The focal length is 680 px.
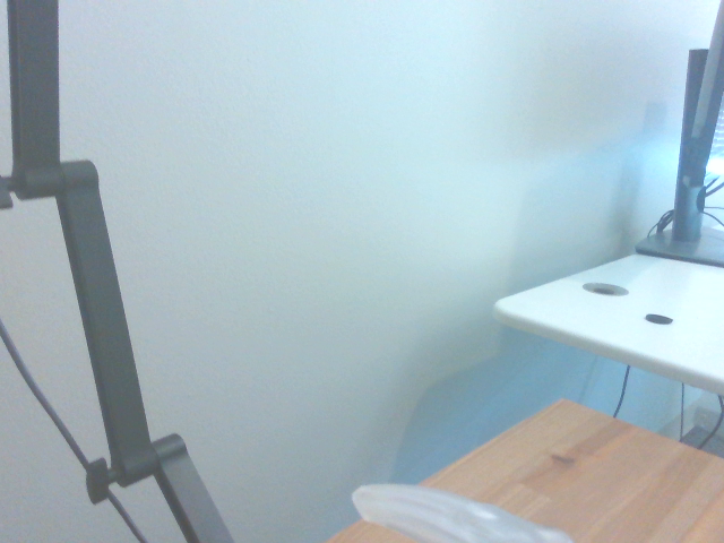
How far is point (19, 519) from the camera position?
0.622 meters

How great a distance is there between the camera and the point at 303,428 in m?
0.866

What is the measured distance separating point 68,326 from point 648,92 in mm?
1101

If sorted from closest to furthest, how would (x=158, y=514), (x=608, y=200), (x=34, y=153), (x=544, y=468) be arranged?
1. (x=34, y=153)
2. (x=544, y=468)
3. (x=158, y=514)
4. (x=608, y=200)

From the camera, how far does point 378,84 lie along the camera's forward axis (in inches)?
31.70

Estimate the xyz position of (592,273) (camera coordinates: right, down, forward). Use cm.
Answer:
(38.4, -1.0, 112.9)

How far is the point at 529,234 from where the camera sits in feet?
3.692

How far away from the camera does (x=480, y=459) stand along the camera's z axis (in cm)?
60.8

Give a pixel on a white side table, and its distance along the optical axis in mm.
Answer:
(634, 322), 909 mm

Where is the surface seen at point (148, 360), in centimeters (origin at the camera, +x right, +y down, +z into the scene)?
(-20.9, 8.1, 68.6)

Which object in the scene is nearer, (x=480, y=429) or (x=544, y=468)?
(x=544, y=468)

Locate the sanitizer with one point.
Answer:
(453, 519)

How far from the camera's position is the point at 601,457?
625 millimetres

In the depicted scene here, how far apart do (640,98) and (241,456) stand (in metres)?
0.961

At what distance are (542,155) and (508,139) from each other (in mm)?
106

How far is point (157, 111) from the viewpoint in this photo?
0.629 metres

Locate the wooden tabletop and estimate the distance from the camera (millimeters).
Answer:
(588, 464), 614 millimeters

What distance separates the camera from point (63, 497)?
64.6cm

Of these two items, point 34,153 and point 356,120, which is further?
point 356,120

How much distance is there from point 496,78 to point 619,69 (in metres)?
0.350
